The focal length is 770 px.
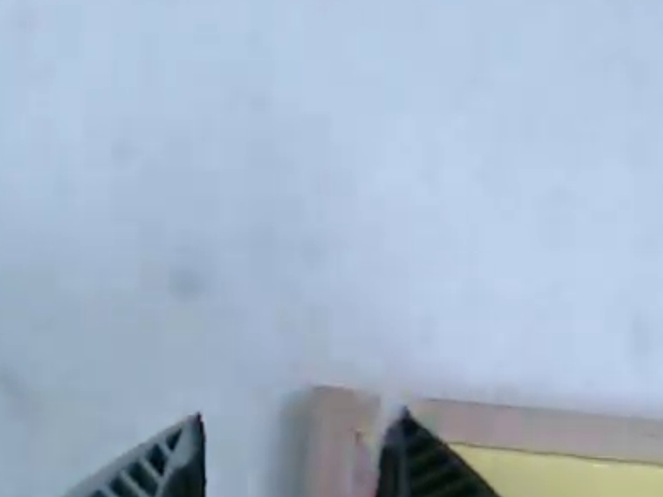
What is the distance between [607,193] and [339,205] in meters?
0.07

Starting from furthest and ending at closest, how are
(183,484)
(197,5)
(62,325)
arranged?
(197,5) > (62,325) > (183,484)

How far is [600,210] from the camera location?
20.4 centimetres

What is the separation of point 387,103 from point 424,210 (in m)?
0.03

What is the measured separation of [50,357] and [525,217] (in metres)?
0.12

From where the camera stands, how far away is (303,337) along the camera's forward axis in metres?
0.17

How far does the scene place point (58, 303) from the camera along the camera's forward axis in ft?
0.53

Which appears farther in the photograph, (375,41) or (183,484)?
(375,41)

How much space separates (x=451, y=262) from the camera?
0.19 metres

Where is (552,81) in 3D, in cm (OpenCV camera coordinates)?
(5.6, -4.2, 21.0)

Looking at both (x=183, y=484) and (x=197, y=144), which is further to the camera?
(x=197, y=144)

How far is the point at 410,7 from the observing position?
0.20m

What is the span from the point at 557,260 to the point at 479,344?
0.100ft

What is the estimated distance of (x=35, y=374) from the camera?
0.16 m

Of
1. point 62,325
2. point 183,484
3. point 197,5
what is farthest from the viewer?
point 197,5

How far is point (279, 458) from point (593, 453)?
0.07 m

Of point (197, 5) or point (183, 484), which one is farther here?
point (197, 5)

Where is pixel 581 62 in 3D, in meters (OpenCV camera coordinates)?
(0.064, -0.048, 0.214)

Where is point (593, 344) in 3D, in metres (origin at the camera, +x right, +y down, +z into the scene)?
(0.063, 0.023, 0.194)

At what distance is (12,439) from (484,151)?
0.13 metres

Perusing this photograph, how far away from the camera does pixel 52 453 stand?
153 mm

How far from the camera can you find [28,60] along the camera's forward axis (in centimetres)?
17.2

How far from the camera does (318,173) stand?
185 millimetres
